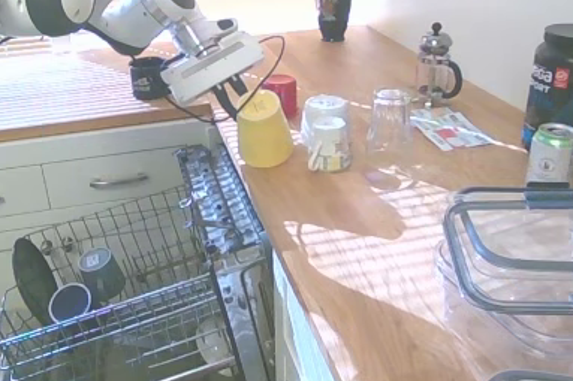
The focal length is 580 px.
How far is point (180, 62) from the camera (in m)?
1.153
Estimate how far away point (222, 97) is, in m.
1.131
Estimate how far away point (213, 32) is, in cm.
113.9
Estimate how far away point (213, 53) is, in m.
1.150
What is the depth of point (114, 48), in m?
1.084
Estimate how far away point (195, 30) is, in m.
1.132
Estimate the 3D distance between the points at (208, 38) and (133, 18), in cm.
15.1
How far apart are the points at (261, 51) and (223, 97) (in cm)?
12.2
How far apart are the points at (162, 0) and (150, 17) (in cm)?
3.8
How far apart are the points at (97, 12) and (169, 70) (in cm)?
22.4
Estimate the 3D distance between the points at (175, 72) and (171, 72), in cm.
0.9
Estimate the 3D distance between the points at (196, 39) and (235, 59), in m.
0.086
